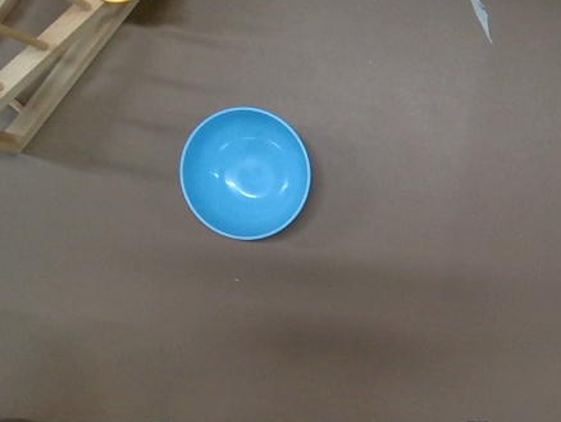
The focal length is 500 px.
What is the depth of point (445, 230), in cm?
56.5
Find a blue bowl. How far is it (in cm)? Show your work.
Pixel: (245, 175)
Endpoints: (179, 173), (311, 173)
Span in the image = 311 - 179 = 132 px
Real span ≈ 13.6 cm
Depth = focal length × real span / span in the image = 500 × 13.6 / 132 = 51.5 cm
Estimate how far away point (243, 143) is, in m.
0.532
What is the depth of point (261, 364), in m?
0.591
